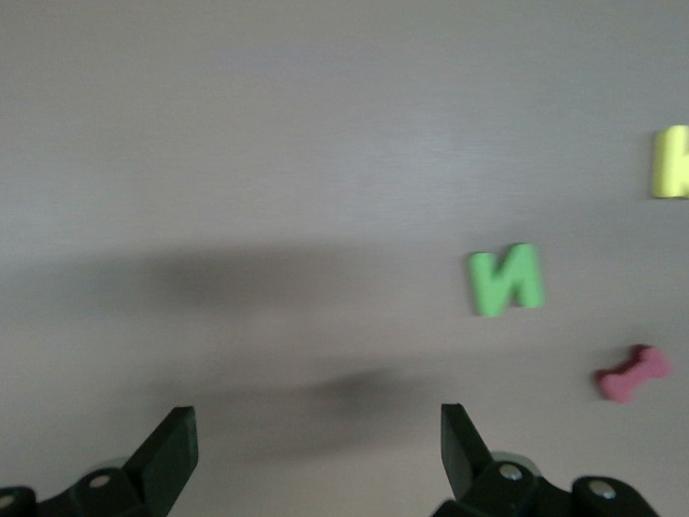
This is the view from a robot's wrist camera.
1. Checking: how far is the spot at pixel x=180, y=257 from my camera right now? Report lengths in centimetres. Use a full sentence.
The spot at pixel x=180, y=257 lies at roughly 20 centimetres from the camera.
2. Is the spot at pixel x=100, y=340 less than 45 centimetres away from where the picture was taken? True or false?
True.
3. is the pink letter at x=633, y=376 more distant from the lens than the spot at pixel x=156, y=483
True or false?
True.
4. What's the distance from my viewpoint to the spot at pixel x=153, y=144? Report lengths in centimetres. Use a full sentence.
In camera coordinates, the spot at pixel x=153, y=144 has a depth of 19 centimetres.
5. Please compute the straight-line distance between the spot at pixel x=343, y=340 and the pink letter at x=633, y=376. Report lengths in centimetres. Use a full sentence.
The direct distance between the spot at pixel x=343, y=340 and the pink letter at x=633, y=376 works out to 14 centimetres.
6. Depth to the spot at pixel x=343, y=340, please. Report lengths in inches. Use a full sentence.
The distance between the lens and the spot at pixel x=343, y=340 is 8 inches.
